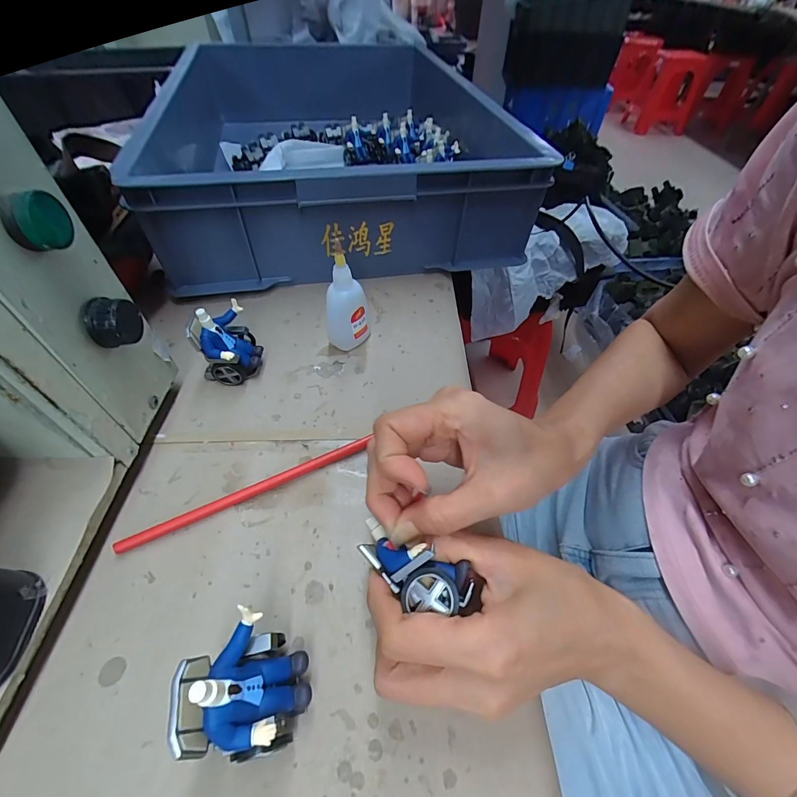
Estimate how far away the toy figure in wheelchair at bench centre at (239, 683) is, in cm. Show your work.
Edges: (239, 604), (239, 762)
Physical size ≈ 7.4 cm
Size in the image = 762 − 604 = 158 px
Focal length ≈ 380 px
Distance = focal length × physical size ÷ size in the image = 380 × 7.4 ÷ 158 = 17.8 cm
